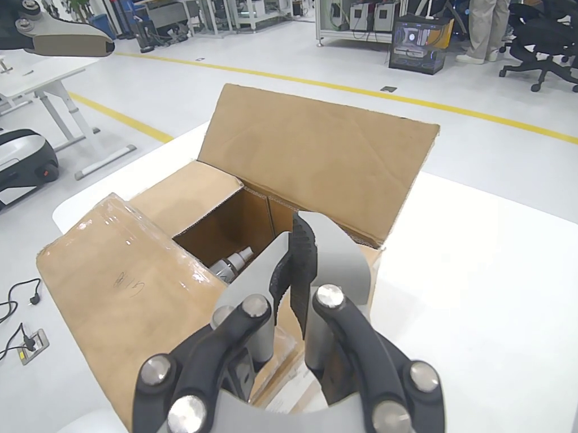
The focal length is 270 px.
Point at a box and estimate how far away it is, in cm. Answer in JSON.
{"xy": [131, 284], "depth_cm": 24.8}
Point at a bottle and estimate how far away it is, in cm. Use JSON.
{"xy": [226, 268], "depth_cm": 41.3}
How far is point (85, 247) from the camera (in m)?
0.292
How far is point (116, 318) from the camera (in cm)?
22.9
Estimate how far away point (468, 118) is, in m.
1.802
